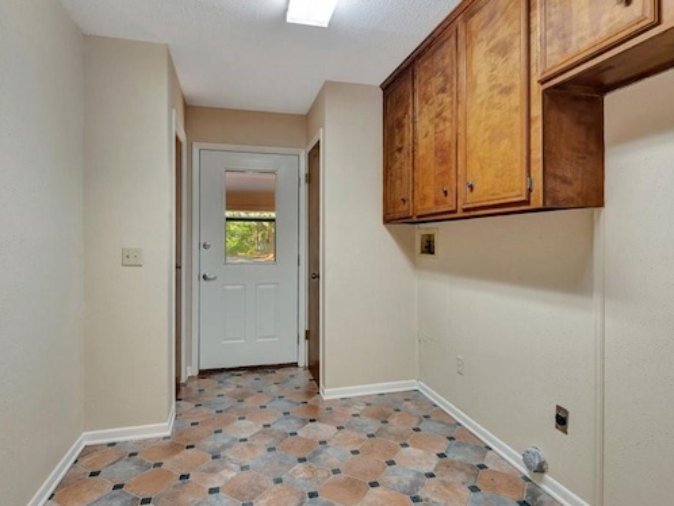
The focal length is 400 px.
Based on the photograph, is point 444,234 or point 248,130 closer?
point 444,234

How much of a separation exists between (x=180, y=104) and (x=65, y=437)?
7.60 ft

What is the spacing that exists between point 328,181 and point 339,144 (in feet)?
1.00

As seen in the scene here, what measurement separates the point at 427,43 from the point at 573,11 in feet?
3.55

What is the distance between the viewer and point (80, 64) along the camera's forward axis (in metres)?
2.18

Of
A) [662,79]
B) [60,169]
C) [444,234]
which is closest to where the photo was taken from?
[662,79]

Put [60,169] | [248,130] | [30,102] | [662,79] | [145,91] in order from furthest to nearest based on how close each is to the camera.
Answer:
[248,130]
[145,91]
[60,169]
[30,102]
[662,79]

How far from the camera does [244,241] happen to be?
362 cm

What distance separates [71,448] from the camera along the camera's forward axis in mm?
2151

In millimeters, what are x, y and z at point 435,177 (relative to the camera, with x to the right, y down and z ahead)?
(585, -456, 2364)

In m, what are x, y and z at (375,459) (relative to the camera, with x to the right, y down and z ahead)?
(0.21, 1.11, 2.22)

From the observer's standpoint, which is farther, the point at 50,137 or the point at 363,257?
the point at 363,257

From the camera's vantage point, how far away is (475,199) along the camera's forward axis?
199 centimetres

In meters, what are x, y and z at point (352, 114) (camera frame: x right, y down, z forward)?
(0.12, -1.08, 3.00)

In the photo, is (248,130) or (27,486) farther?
(248,130)

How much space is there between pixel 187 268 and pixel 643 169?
10.4ft

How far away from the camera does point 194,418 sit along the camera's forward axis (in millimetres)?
2673

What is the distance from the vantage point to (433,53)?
2.32 meters

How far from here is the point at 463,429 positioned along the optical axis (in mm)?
2552

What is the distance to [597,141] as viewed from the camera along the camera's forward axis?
63.2 inches

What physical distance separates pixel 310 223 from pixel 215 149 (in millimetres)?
1080

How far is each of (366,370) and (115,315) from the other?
180 centimetres

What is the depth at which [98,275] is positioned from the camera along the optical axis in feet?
7.52
